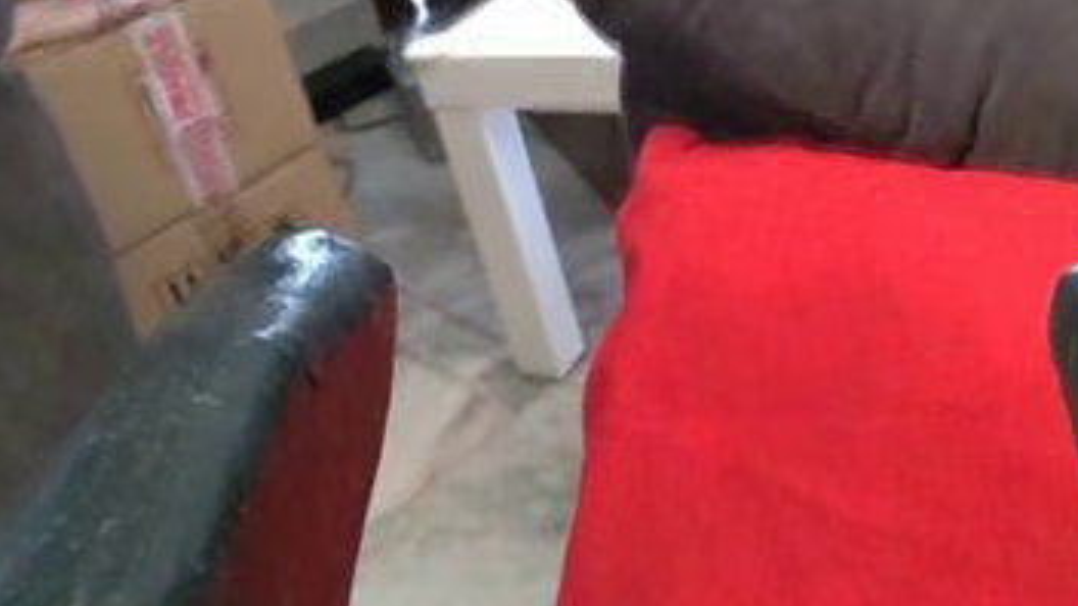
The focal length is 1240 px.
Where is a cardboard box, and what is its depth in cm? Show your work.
Position in the image: (179, 105)
Opposite edges: (137, 18), (226, 196)
Apparent span = √((226 − 137)² + (196 − 18)²) = 199 px
Physical span ≈ 16.8 cm
Depth = focal length × physical span / apparent span = 1240 × 16.8 / 199 = 104.7 cm
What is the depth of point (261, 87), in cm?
109.8
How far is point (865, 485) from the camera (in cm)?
38.2
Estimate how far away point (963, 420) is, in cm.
36.6
